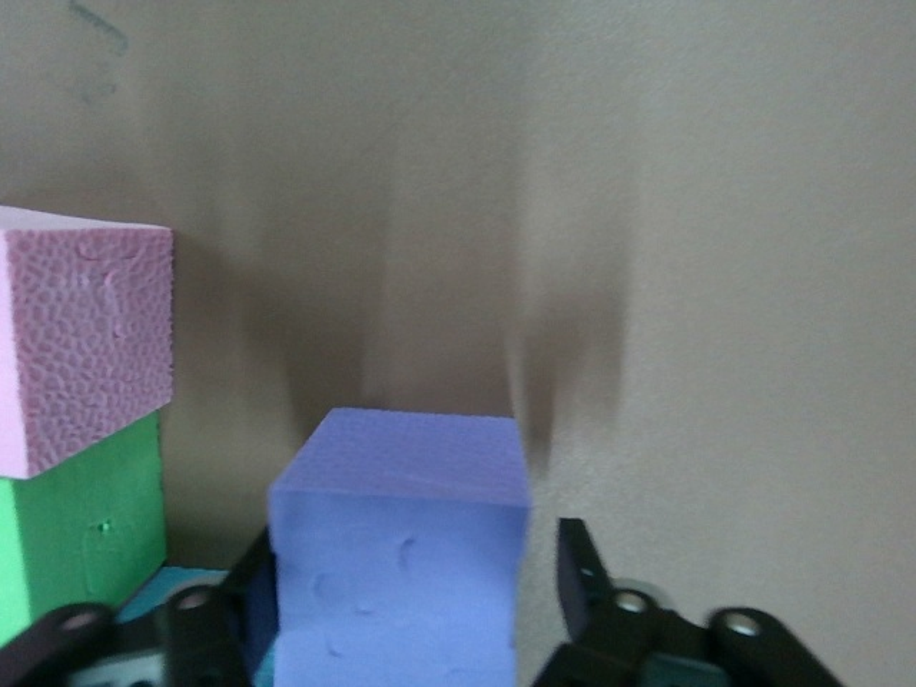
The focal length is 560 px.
Prompt: Compared with panning left, does panning the camera right carry more or less chance of the pink block near [83, 282] blocking the middle of the view?
Response: Less

Prompt: If the pink block near [83, 282] and the purple block near [398, 508] are sorted by x with reverse=True, which ends up last, the purple block near [398, 508] or the pink block near [83, 282]?
Response: The pink block

